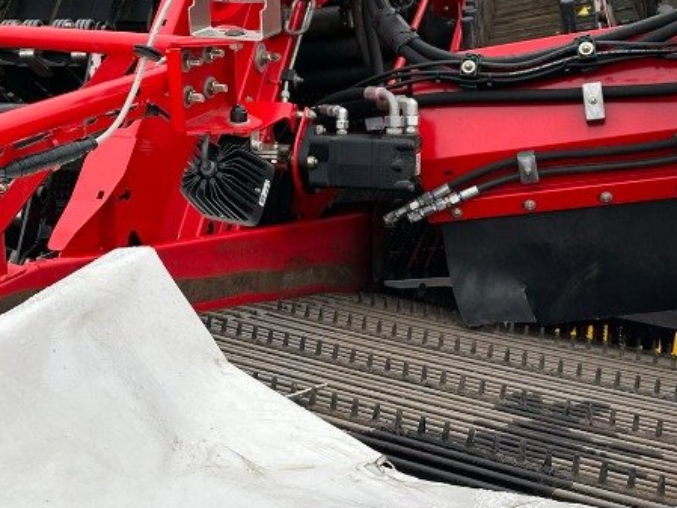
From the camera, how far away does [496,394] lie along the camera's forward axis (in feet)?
9.58

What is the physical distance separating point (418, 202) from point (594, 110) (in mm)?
549

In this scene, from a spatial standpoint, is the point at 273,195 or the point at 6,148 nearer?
the point at 6,148

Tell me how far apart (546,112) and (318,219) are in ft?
2.55

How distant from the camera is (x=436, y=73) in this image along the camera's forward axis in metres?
3.60

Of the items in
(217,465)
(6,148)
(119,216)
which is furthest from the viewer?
(119,216)

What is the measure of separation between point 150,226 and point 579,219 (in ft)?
3.97

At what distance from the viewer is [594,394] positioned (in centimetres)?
294

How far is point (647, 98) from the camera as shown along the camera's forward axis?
3.41 meters

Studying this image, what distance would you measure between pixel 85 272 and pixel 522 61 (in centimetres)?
186

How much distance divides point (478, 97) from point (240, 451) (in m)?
1.86

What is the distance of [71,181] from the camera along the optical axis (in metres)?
3.66

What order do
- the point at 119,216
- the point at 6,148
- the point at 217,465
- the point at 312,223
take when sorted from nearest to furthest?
the point at 217,465
the point at 6,148
the point at 119,216
the point at 312,223

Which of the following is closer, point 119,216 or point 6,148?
point 6,148

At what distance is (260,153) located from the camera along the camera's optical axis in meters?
3.30

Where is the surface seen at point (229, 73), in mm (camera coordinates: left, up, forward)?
(294, 490, 3222)

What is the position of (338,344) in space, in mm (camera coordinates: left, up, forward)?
(4, -234, 3206)

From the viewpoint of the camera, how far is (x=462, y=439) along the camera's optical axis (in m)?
2.63

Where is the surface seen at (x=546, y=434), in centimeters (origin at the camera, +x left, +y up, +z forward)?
(-44, -38, 268)

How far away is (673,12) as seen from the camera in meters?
3.47

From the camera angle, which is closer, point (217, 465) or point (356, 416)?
point (217, 465)

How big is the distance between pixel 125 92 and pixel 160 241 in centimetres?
65

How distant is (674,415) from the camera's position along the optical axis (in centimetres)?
285
